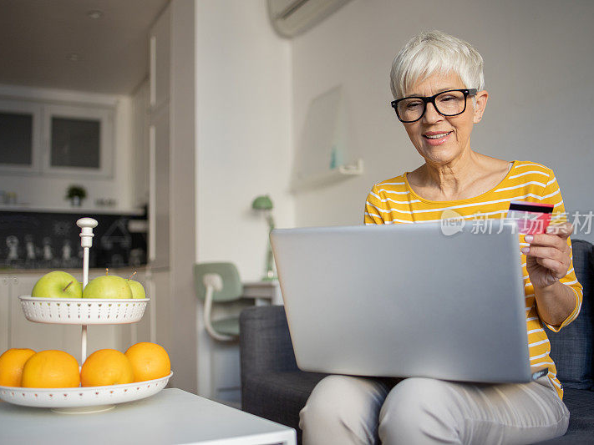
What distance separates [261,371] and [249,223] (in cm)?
181

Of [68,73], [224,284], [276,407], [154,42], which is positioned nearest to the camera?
[276,407]

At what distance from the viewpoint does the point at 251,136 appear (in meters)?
3.82

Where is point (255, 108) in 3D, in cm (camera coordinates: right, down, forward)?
(-26, -70, 385)

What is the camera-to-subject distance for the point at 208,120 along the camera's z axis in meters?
3.71

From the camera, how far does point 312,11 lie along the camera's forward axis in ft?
11.5

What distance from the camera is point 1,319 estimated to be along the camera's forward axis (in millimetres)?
4866

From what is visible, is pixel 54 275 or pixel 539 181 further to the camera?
pixel 539 181

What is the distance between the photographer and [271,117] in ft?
12.8

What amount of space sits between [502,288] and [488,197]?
48cm

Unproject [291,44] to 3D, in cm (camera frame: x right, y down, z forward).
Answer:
(-3, -114, 399)

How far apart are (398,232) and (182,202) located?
309 cm

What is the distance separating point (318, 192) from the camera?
360 cm

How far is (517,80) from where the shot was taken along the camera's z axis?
2.30 metres

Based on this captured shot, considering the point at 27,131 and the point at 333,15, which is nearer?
the point at 333,15

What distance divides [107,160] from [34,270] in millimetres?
1400

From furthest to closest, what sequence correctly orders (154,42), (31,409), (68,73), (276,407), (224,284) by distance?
(68,73)
(154,42)
(224,284)
(276,407)
(31,409)

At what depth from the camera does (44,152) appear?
571 cm

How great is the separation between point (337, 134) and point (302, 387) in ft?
6.28

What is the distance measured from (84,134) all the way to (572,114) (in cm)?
490

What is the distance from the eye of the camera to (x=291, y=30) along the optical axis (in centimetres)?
383

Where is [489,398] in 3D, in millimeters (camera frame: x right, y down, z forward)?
(317, 291, 1029)

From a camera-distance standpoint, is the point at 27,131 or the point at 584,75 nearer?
the point at 584,75
